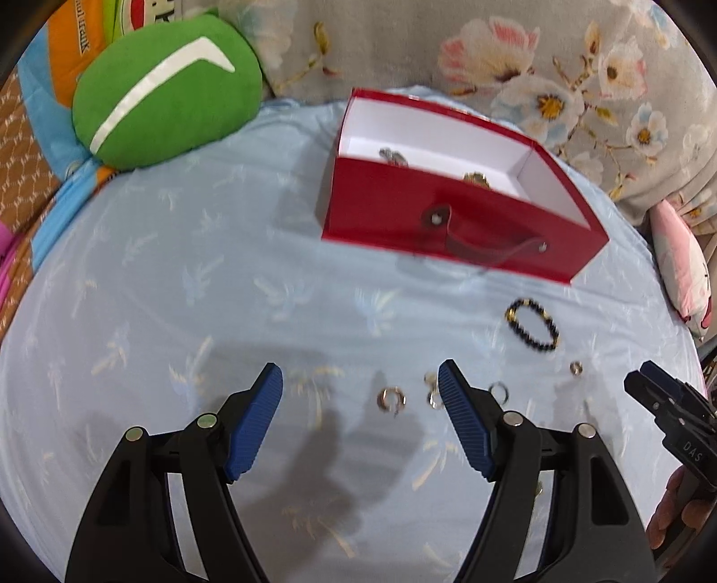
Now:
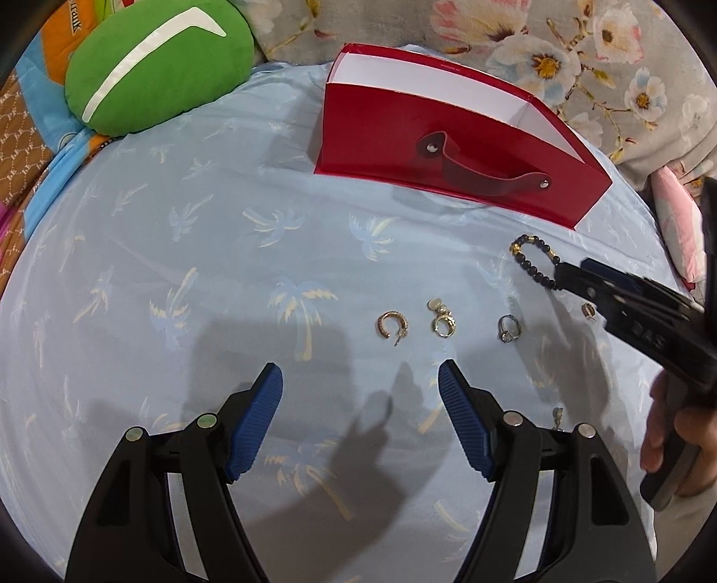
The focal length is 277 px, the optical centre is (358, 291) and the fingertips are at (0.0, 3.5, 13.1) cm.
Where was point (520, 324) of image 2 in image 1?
[509, 389]
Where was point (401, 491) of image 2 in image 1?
[395, 536]
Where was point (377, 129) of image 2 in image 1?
[384, 201]
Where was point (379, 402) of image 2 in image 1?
[379, 463]
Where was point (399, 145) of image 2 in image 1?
[405, 214]
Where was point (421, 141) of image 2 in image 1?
[426, 213]
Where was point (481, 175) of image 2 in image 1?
[482, 248]
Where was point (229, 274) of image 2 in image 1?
[244, 346]
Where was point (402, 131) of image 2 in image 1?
[408, 202]
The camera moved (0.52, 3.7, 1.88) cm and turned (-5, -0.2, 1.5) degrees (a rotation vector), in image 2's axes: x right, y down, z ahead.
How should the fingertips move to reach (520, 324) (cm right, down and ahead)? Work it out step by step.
Same point in image 1: (509, 389)
Lens distortion: too large to triangulate
Estimated depth ≈ 18.4 cm
Right of the camera ≈ 12.4 cm
Down from the camera ≈ 2.5 cm
Offset = (right, down, depth) − fingertips = (12.4, 2.5, 18.4) − (0.0, 3.5, 13.1) = (12.4, -1.0, 5.3) cm
Would closing now pinch that exact spot? no
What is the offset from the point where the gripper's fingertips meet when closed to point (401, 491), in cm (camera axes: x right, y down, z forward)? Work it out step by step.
Same point in image 1: (395, 536)
Lens distortion: too large to triangulate
Estimated depth ≈ 11.8 cm
Right of the camera ≈ 2.3 cm
Down from the camera ≈ 10.7 cm
Offset = (right, down, depth) − fingertips = (2.3, 10.7, 11.8) − (0.0, 3.5, 13.1) = (2.3, 7.2, -1.3) cm
Would closing now pinch that exact spot? no
